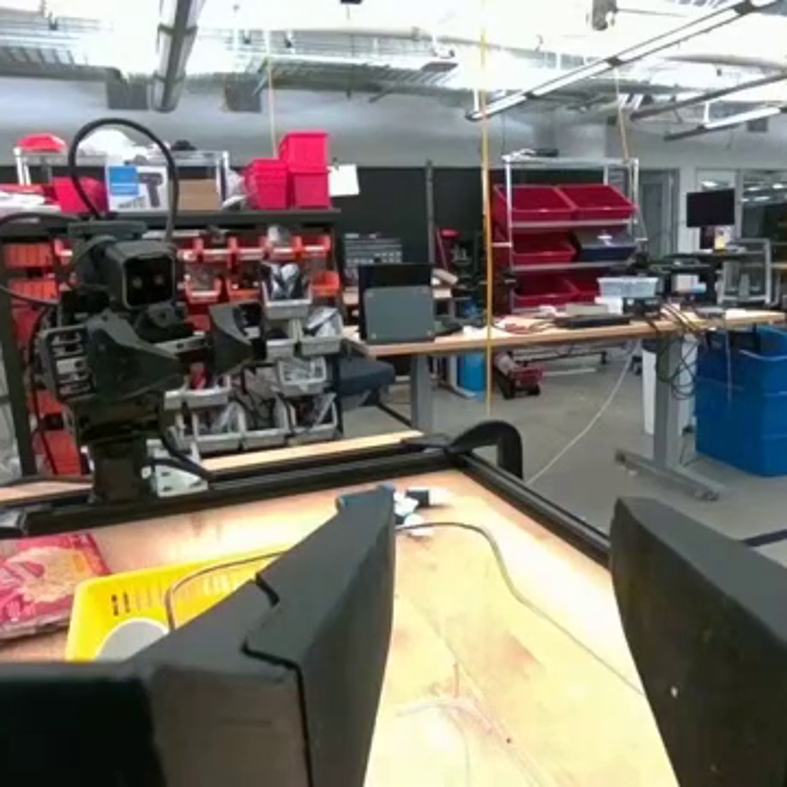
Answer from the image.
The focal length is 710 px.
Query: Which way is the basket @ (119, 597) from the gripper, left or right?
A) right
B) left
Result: B
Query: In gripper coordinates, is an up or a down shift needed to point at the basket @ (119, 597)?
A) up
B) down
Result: B
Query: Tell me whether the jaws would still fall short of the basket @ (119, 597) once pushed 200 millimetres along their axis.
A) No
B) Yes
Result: B
